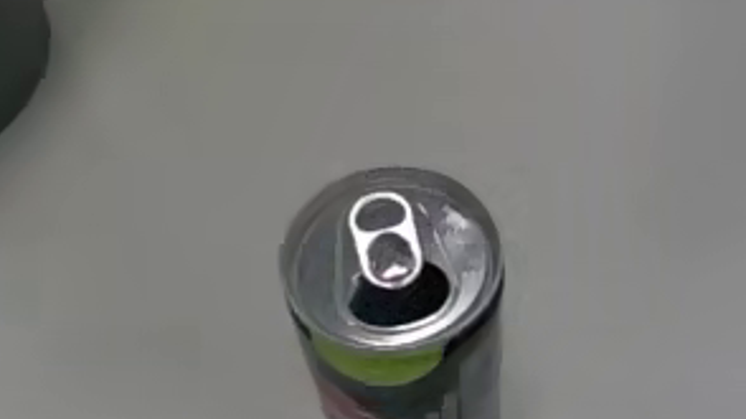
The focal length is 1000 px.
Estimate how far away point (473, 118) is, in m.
0.39
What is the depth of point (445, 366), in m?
0.23
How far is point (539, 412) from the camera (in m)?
0.32
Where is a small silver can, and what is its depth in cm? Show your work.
Location: (394, 341)
Endpoints: (300, 340), (501, 340)
Size in the image = 501 - 300 = 201 px
Actual size ≈ 4.9 cm
Distance = focal length × actual size / size in the image = 1000 × 4.9 / 201 = 24.4 cm
